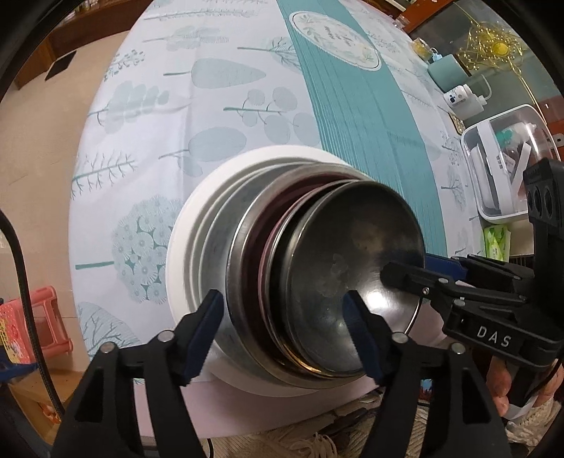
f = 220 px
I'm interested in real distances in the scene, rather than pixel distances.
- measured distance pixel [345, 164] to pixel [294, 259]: 5.8 inches
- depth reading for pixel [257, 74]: 7.9 inches
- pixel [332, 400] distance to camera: 7.5 inches
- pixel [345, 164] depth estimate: 7.9 inches
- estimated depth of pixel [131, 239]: 5.7 inches
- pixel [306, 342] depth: 3.9 inches
